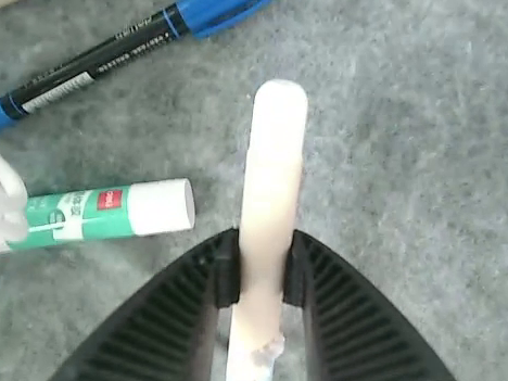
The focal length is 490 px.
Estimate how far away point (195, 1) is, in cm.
18.0
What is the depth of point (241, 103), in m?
0.196
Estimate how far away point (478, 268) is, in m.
0.210
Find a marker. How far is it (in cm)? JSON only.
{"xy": [126, 41], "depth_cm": 18.5}
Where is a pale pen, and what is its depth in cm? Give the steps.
Position in the image: (271, 168)
Opposite edges: (241, 252), (286, 256)
Apparent size = √((286 − 241)² + (256 − 252)²) = 45 px
Actual size ≈ 1.2 cm
Distance from the camera = focal length × actual size / apparent size = 490 × 1.2 / 45 = 13.1 cm
